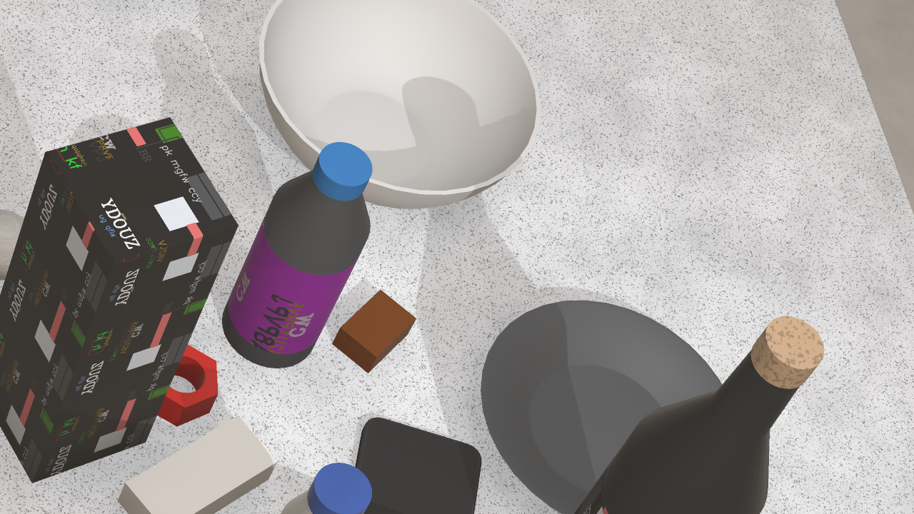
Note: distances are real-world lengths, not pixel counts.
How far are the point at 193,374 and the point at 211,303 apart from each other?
0.059 metres

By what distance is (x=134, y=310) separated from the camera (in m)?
1.227

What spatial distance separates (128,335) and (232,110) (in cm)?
31.5

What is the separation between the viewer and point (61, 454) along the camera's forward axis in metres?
1.319

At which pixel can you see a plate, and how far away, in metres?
(580, 391), 1.485 metres

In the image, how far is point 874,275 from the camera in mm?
1628

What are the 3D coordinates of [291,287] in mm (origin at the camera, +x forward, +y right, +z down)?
(1365, -92, 17)

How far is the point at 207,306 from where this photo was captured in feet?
4.714

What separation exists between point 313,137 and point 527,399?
217mm

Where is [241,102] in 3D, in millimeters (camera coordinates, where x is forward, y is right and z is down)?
(1538, -134, -97)

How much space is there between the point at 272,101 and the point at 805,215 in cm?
39.1

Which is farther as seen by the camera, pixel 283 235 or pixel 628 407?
pixel 628 407

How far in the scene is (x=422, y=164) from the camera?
1551 millimetres

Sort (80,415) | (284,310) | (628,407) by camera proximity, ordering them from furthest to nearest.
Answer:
(628,407), (284,310), (80,415)

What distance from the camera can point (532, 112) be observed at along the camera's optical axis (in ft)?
5.022

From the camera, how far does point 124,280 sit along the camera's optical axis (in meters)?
1.195

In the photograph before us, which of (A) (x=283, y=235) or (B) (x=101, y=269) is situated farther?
(A) (x=283, y=235)

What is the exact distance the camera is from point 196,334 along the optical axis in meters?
1.423

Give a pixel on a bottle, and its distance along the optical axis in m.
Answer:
(300, 260), 1.346 m
